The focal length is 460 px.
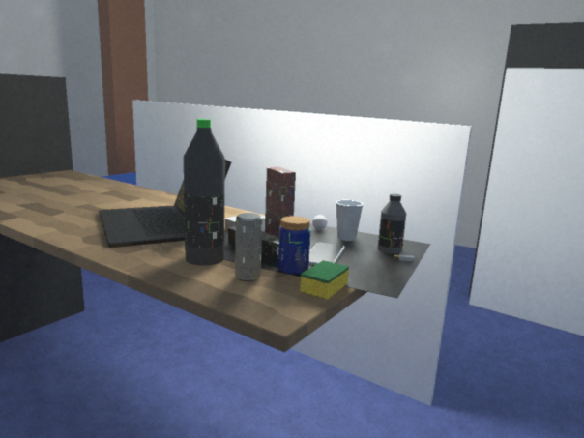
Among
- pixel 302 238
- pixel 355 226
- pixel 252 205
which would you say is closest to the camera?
pixel 302 238

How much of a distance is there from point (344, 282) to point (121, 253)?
20.43 inches

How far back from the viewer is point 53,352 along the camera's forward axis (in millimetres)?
1881

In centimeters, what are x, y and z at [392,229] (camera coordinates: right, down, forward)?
(24.6, 2.6, 112.5)

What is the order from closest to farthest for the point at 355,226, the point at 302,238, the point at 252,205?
1. the point at 302,238
2. the point at 355,226
3. the point at 252,205

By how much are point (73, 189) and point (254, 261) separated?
104.8 centimetres

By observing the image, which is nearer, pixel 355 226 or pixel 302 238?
pixel 302 238

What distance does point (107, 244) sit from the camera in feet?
3.644

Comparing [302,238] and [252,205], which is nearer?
[302,238]

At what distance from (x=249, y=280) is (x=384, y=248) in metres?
0.383

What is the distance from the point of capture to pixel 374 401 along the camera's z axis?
1.653 metres

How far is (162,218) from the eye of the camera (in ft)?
4.339

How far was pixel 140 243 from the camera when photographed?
112.5 cm

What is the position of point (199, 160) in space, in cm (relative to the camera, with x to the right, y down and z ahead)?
(-19.0, -12.1, 95.0)

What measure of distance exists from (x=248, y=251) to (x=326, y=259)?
21.9cm

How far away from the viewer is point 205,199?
0.973m

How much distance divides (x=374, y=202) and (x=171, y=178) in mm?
1056

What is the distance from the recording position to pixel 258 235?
91.9 centimetres

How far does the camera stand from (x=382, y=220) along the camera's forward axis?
1138 millimetres

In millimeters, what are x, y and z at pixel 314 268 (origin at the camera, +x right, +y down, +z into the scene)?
(46, 99, 918)

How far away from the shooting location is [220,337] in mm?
2040

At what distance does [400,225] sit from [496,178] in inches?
54.67
